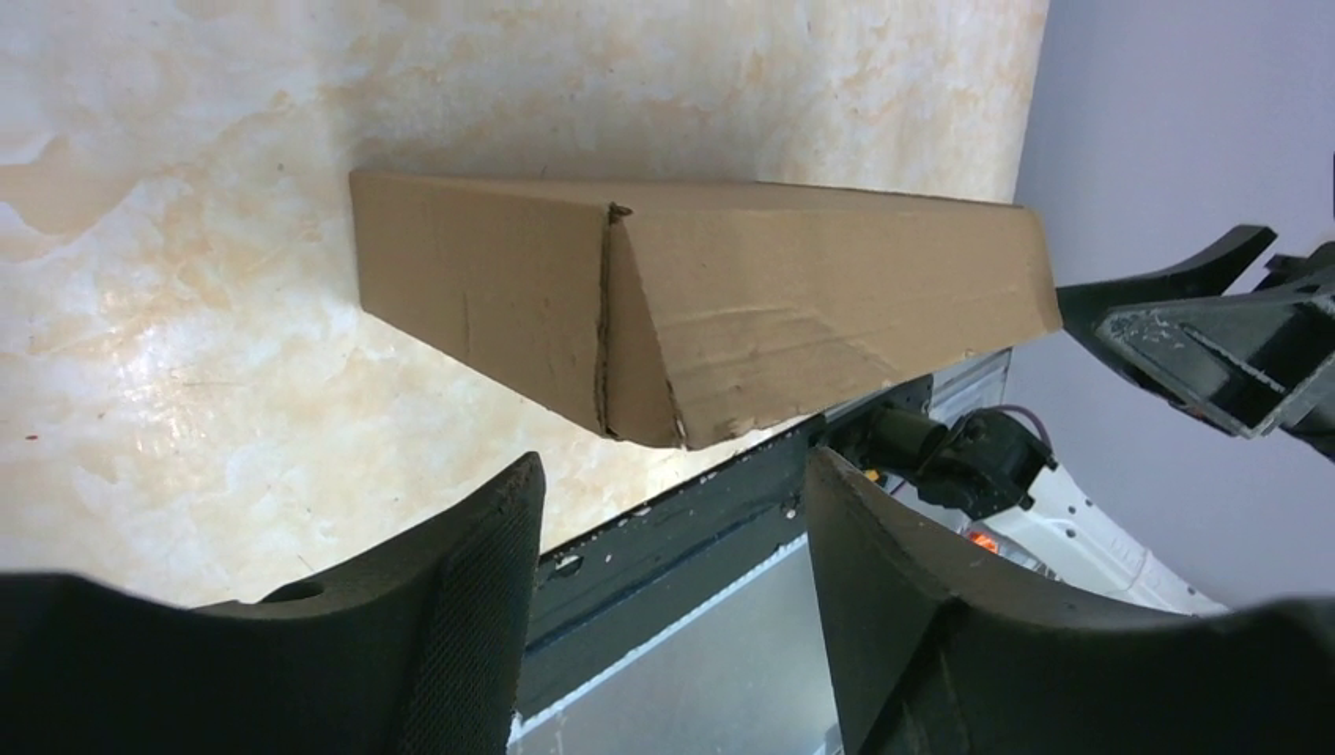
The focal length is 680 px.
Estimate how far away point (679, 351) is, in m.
0.17
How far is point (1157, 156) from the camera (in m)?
0.68
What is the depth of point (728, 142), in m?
0.43
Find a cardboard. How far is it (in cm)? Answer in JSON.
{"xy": [688, 310], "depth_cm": 17.1}
